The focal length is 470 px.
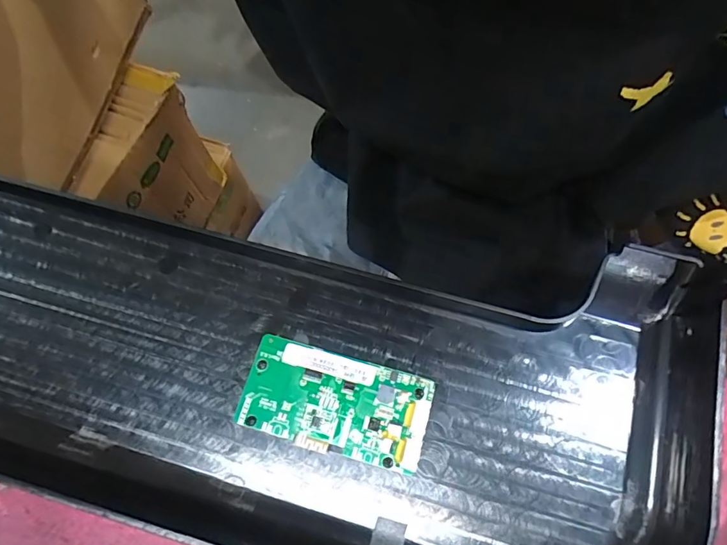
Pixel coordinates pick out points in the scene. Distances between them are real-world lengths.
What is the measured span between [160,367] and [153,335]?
0.018 metres

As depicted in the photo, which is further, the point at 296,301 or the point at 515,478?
the point at 296,301

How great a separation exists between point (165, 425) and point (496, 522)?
174 mm

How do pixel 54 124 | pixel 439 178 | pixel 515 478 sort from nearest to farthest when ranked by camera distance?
1. pixel 515 478
2. pixel 439 178
3. pixel 54 124

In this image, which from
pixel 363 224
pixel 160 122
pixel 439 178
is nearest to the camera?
pixel 439 178

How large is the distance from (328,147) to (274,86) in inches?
31.46

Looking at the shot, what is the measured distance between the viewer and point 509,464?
235mm

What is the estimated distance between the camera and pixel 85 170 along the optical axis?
595mm

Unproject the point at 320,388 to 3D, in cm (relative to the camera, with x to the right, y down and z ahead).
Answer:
(-2.2, 6.0, 24.5)

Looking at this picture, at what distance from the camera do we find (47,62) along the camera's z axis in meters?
0.500

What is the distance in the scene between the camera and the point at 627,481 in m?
0.224

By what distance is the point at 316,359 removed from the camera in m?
0.249

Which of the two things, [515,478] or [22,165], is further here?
[22,165]

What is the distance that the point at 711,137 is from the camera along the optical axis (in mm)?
242

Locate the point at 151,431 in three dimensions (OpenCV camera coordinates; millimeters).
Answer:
(-109, 82, 247)

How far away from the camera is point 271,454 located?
0.238 metres

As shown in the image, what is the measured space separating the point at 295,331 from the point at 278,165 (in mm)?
1015

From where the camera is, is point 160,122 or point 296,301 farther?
point 160,122

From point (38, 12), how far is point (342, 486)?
1.763ft

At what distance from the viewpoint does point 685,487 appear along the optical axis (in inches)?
8.02

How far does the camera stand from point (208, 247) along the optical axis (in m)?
0.276

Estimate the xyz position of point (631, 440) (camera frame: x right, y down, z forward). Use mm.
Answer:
(134, 84, 230)

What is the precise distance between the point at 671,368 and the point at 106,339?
0.297m
